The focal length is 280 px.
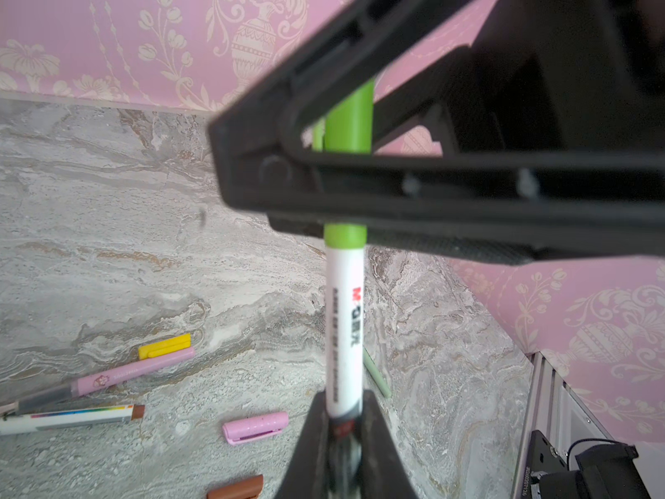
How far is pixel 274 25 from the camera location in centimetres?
48.5

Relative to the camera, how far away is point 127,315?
270 mm

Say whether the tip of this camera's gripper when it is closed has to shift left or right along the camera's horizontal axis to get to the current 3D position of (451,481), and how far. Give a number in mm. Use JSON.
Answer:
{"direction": "right", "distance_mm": 139}

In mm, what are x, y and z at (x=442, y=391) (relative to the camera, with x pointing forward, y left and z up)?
(408, -163, -194)

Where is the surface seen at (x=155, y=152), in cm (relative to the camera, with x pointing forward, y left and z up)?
(39.6, 24.2, 12.5)

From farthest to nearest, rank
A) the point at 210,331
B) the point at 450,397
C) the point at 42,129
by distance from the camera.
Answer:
the point at 450,397
the point at 42,129
the point at 210,331

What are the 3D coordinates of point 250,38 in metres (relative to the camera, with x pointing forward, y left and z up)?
(0.479, 0.138, 0.335)

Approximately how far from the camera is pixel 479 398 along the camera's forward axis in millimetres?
435

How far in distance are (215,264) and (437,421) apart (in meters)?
0.34

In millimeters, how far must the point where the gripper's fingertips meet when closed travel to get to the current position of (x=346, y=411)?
16

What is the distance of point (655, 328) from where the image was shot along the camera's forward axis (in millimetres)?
484

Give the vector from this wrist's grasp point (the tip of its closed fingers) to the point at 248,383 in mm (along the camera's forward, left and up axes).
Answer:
(192, 87, -75)

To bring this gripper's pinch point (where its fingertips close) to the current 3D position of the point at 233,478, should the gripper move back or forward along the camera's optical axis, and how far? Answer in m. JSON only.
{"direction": "forward", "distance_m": 0.145}

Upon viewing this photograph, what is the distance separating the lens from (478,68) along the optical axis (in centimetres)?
8.6

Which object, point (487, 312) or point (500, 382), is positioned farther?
point (487, 312)

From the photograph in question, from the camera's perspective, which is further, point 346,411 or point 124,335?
point 124,335

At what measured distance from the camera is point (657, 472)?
26.7 cm

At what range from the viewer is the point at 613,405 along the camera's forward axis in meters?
0.55

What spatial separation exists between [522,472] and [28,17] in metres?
0.81

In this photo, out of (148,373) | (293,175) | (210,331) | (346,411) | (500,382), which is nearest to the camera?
(293,175)

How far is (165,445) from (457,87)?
11.65 inches

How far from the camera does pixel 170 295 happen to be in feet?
0.98

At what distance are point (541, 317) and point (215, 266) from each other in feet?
2.18

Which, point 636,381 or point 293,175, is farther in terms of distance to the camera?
point 636,381

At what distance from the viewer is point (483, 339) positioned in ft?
1.75

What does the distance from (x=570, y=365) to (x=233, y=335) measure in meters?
0.70

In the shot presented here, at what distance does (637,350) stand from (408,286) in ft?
1.50
